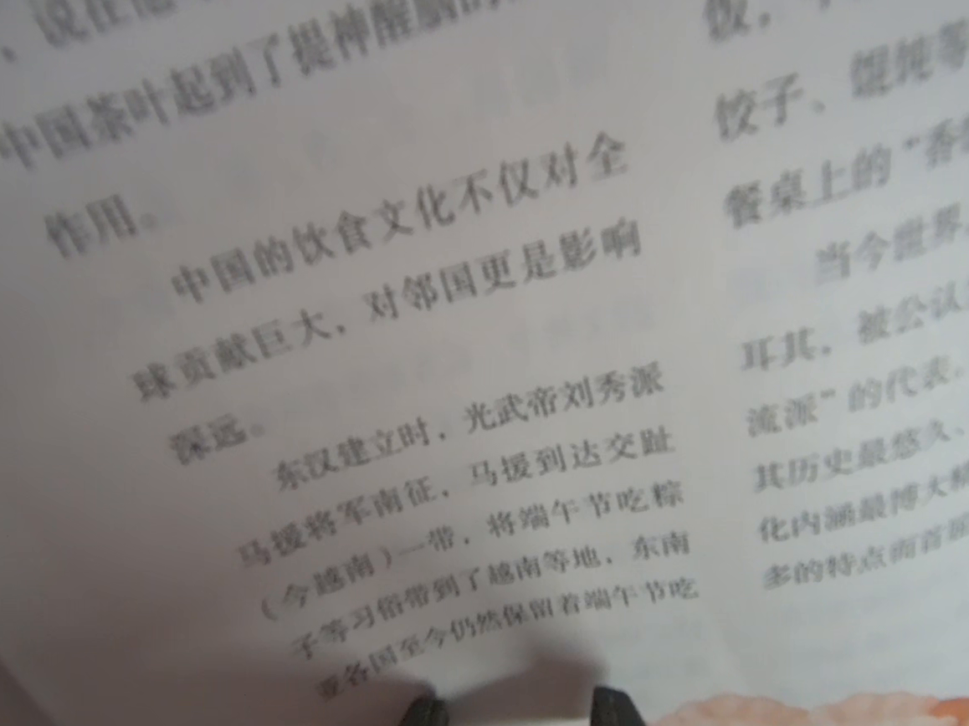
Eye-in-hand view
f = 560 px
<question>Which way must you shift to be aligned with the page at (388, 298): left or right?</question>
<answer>I'm going with left.</answer>
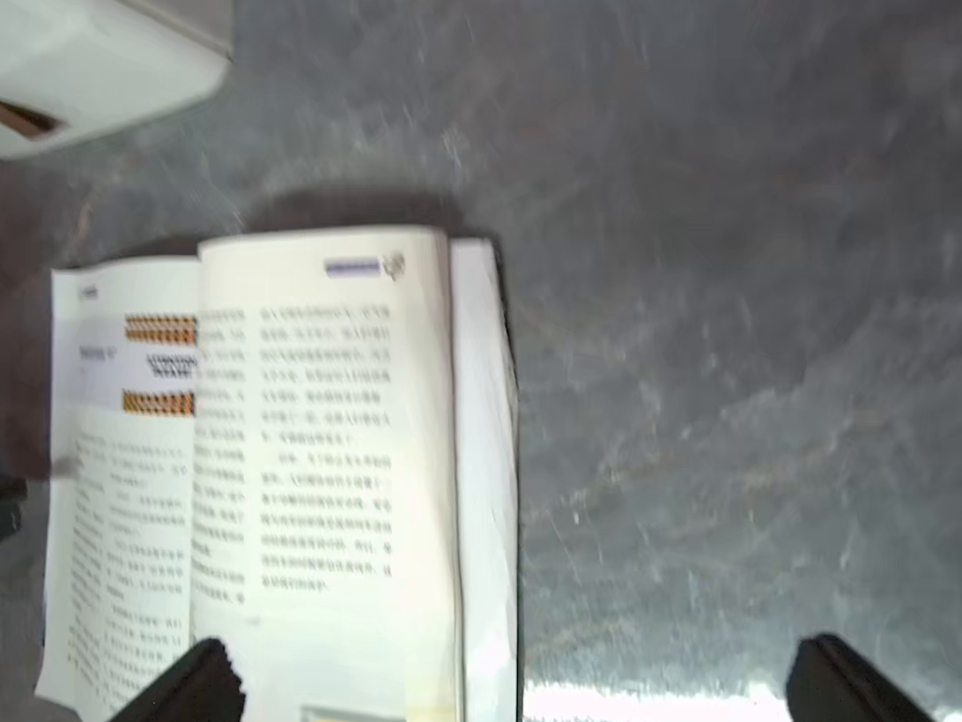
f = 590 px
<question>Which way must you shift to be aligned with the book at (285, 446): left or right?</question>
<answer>I'm going with left.</answer>
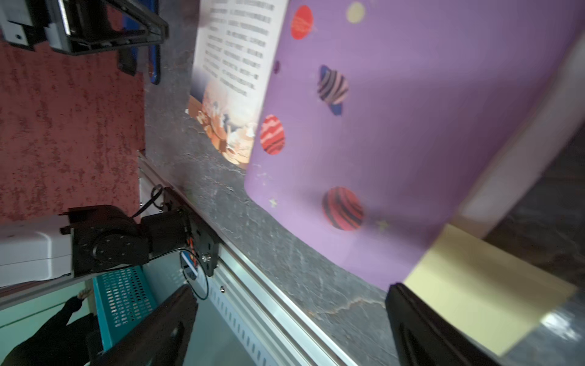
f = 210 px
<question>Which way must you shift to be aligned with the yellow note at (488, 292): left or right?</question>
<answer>I'm going with right.</answer>
